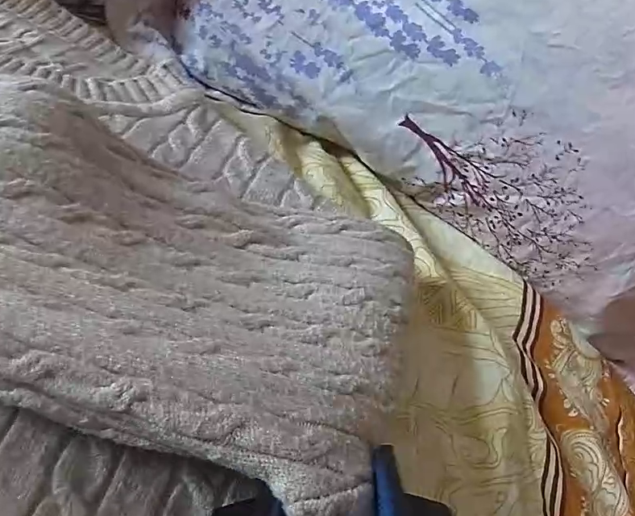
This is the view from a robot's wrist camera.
- Who's closer to the camera, the point at (x=10, y=167) or the point at (x=147, y=182)?
- The point at (x=10, y=167)
- Who's closer to the camera, the point at (x=292, y=170) or the point at (x=72, y=444)?
- The point at (x=72, y=444)
- Who's closer to the camera, the point at (x=518, y=254) or the point at (x=265, y=366)?
- The point at (x=265, y=366)
